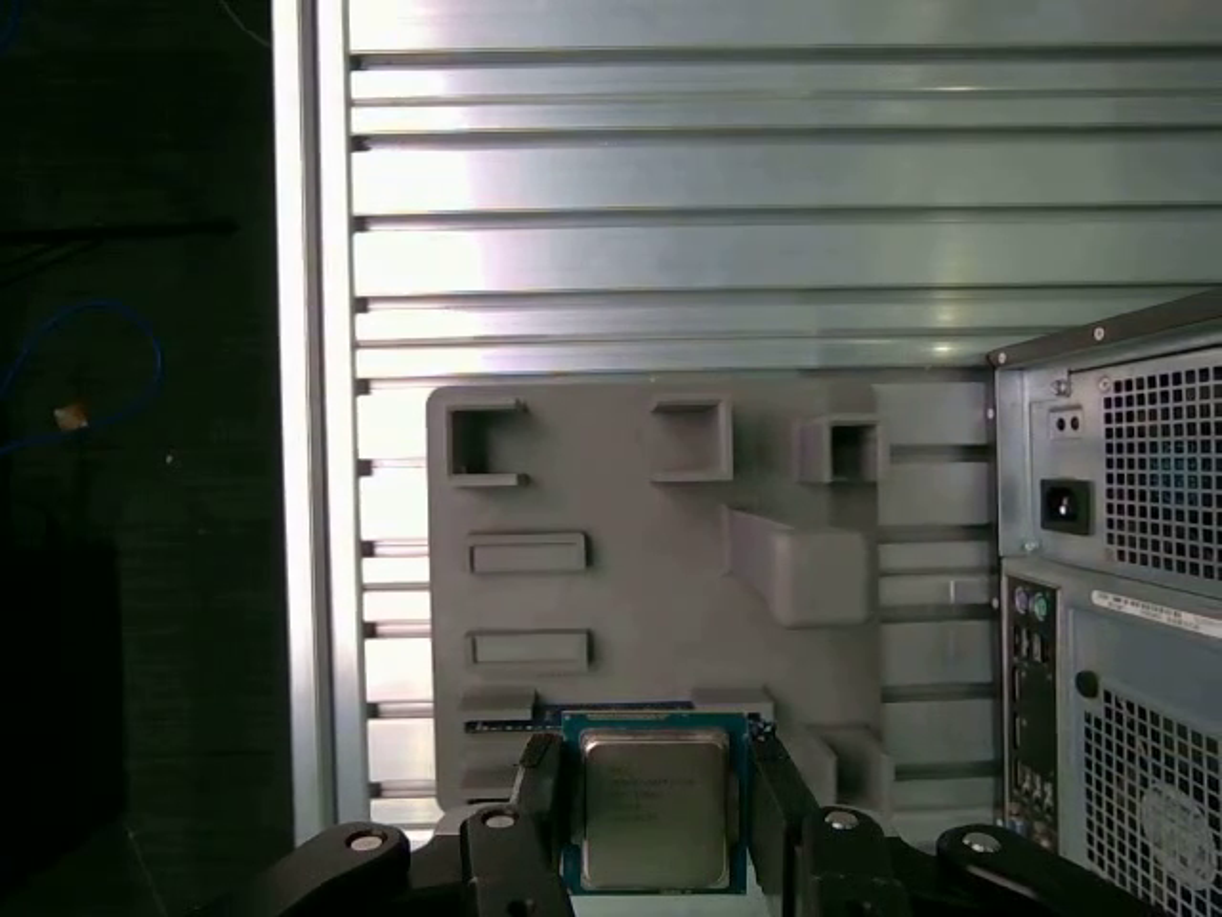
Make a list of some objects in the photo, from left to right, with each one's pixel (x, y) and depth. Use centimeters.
- blue cable: [153, 386]; 120.3 cm
- gray metal computer case: [1110, 432]; 30.9 cm

